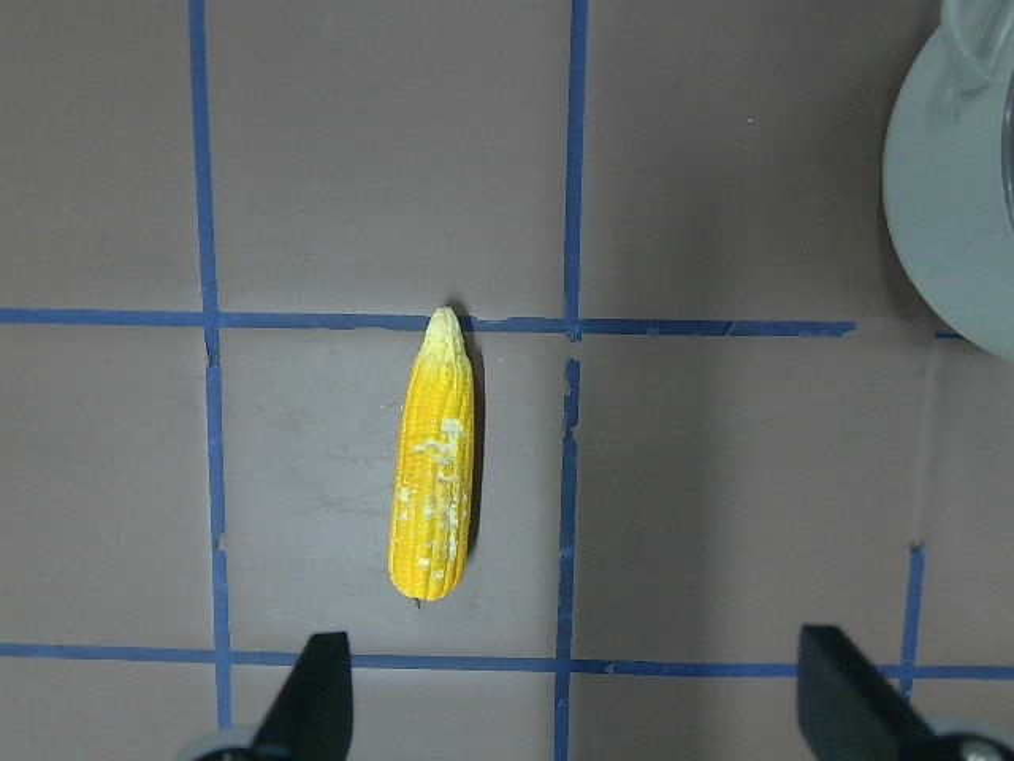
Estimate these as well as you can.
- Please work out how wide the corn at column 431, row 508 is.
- 46 millimetres
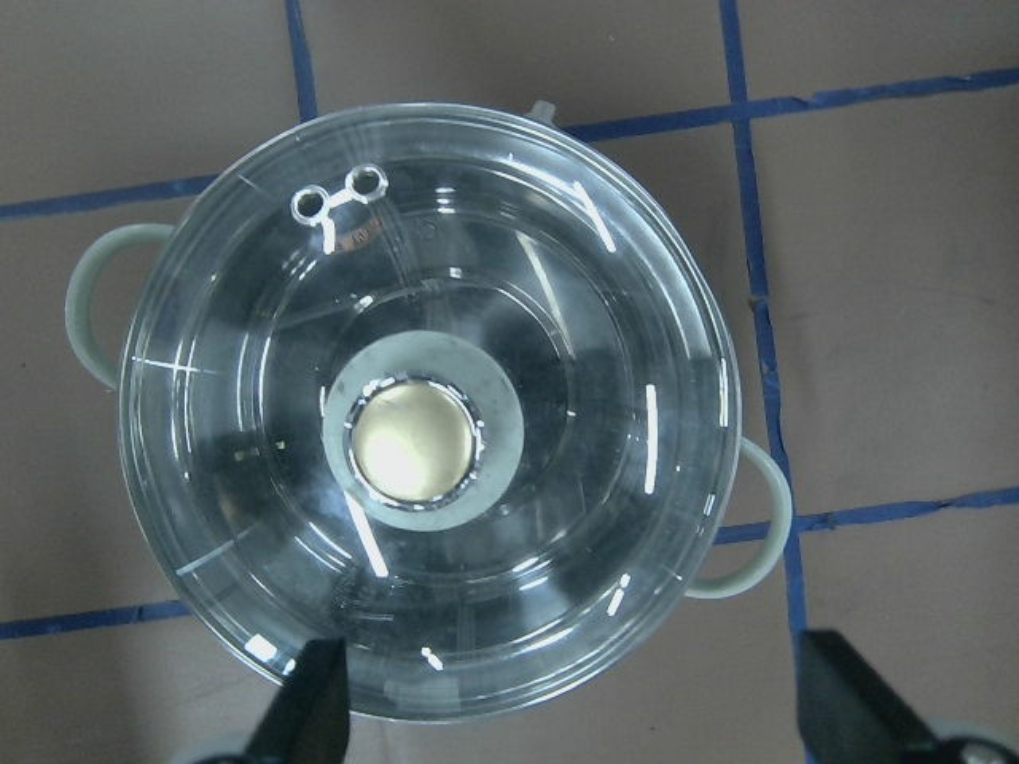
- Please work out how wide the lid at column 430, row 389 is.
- 244 millimetres
